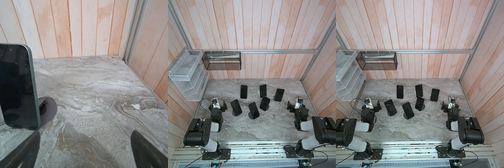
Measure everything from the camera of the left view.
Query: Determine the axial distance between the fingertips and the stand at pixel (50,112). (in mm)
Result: 118 mm forward.
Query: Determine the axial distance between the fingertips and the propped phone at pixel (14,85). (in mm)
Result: 83 mm forward.
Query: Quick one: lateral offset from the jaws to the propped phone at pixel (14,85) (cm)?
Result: Just about 12.1 cm left.
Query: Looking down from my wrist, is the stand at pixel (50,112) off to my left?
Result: Yes
